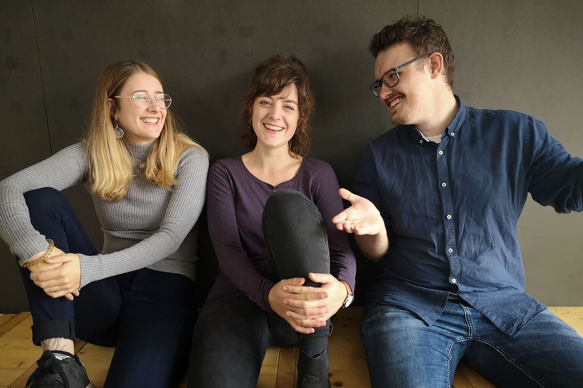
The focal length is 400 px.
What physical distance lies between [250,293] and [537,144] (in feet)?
3.87

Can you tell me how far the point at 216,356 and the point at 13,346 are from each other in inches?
45.3

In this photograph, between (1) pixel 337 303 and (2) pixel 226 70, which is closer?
(1) pixel 337 303

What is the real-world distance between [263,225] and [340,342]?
75 cm

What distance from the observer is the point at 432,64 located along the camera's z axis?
1583mm

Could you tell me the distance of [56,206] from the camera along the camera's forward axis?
144 cm

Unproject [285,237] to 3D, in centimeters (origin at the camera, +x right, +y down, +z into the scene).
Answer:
(-2, 14, 129)

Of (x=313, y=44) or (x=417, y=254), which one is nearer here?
(x=417, y=254)

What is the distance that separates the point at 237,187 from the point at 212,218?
162 mm

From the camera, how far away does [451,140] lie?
5.08ft

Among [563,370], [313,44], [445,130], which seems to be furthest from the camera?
[313,44]

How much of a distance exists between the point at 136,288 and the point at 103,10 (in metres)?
1.28

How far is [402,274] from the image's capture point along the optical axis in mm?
1597

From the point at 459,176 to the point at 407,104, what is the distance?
34 cm

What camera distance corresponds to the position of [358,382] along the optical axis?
152cm

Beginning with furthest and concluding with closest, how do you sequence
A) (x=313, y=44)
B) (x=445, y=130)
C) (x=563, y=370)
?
(x=313, y=44), (x=445, y=130), (x=563, y=370)

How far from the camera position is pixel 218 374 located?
4.15 feet

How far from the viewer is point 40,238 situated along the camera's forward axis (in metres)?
1.34

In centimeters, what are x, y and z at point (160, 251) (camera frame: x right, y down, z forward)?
(-51, 22, 155)

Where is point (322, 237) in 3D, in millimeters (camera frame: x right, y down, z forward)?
(102, 146, 1329)

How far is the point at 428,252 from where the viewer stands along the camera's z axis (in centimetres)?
153

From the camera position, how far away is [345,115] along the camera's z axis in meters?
1.93

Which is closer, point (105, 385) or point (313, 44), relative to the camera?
point (105, 385)
